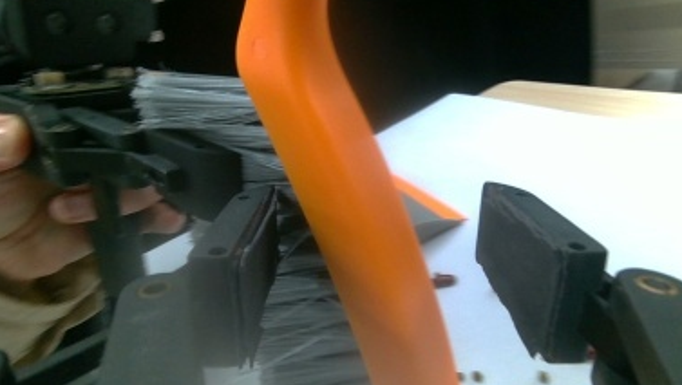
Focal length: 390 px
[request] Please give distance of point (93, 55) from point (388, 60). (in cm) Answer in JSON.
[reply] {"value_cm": 106.4}
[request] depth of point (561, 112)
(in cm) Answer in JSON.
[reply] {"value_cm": 41.1}
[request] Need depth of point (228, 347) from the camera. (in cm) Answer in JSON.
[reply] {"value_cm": 6.9}
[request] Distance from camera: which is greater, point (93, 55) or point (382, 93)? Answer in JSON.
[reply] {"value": "point (382, 93)"}
